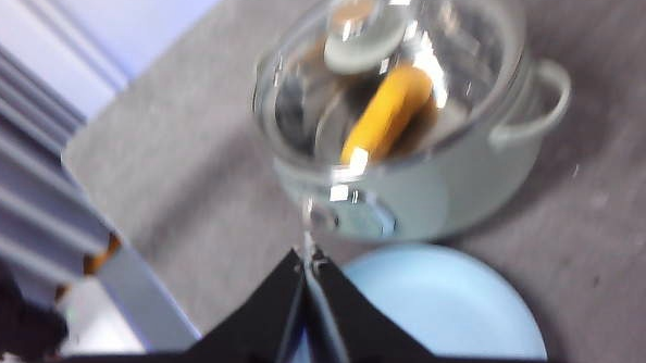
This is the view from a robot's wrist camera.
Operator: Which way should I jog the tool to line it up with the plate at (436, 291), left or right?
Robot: right
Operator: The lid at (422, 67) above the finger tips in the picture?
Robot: yes
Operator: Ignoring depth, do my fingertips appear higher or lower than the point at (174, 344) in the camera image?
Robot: higher
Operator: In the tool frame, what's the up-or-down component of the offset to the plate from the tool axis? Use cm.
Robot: 18.0 down
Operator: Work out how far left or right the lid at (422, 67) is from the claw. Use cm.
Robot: 12.0 to the right
